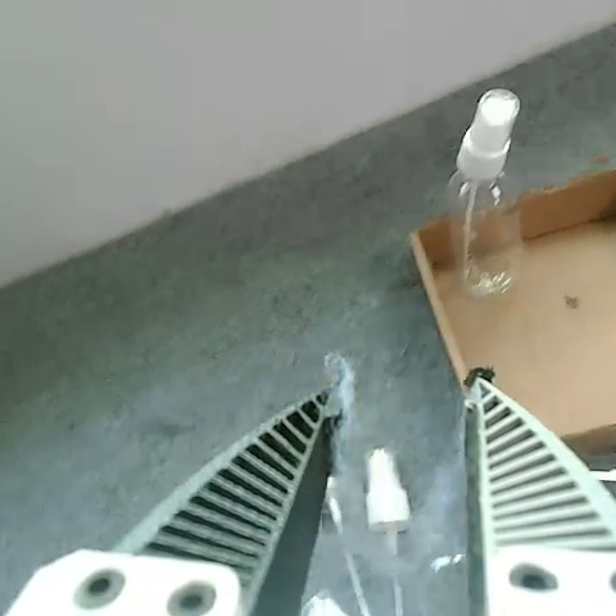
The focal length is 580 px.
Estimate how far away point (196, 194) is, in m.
0.472
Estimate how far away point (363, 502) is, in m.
0.318
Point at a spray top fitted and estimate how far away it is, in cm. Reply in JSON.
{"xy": [484, 148], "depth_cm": 26.8}
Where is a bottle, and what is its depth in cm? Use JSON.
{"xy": [487, 240], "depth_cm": 32.5}
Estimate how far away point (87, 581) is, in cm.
7.5
